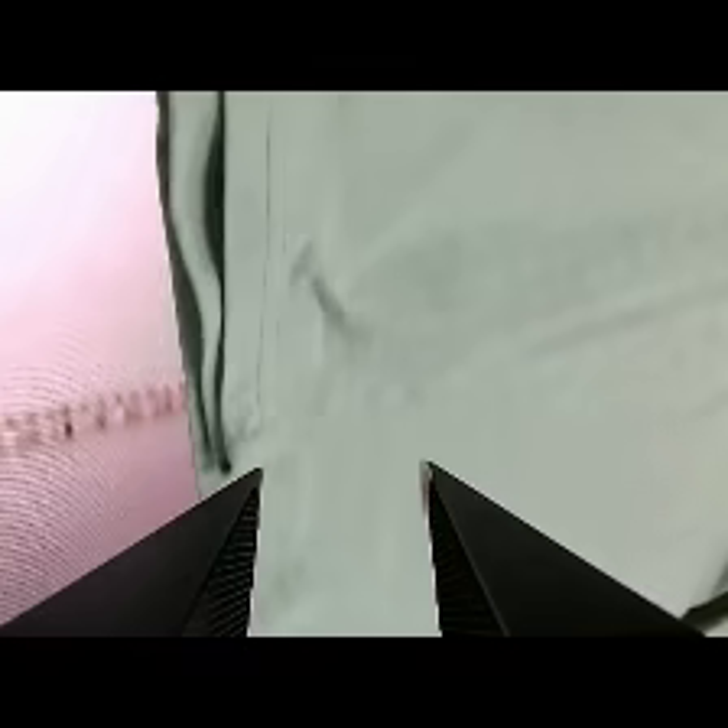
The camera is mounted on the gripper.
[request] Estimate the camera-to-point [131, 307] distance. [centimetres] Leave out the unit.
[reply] 21.3
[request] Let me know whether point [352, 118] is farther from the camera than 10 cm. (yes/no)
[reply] Yes.
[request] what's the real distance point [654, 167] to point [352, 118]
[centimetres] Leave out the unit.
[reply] 15.5
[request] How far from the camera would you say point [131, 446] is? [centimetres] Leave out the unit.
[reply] 23.0
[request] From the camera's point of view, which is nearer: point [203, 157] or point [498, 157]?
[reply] point [203, 157]
